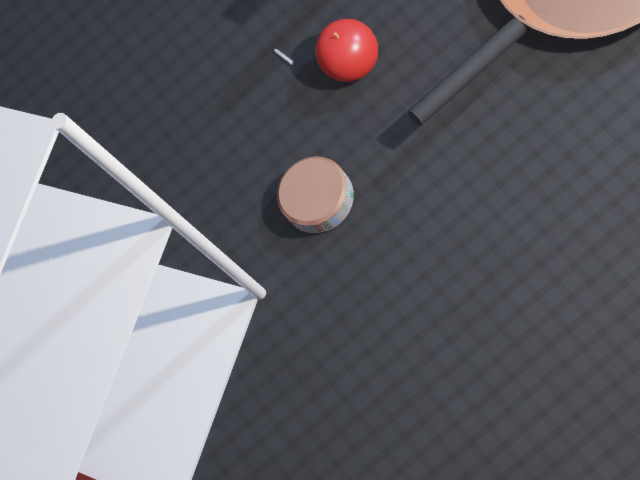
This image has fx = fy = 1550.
Estimate the distance from the camera to the can located at (315,194).
Options: 429 centimetres | 276 centimetres | 115 centimetres | 178 centimetres
178 centimetres
Find the depth of pixel (166,196).
Options: 108 centimetres | 327 centimetres | 188 centimetres | 63 centimetres
188 centimetres
Give me the range from the camera to pixel (446,400).
Options: 169 centimetres | 287 centimetres | 487 centimetres | 829 centimetres
169 centimetres
What's the camera depth reading for pixel (560,14)?
Options: 179 centimetres | 349 centimetres | 92 centimetres
179 centimetres
How far is pixel (607,11) from me, looking through this camera?
Options: 177 centimetres | 346 centimetres | 673 centimetres | 1311 centimetres
177 centimetres
Estimate how far from the lens pixel (238,276) is.
Options: 172 centimetres | 101 centimetres
172 centimetres
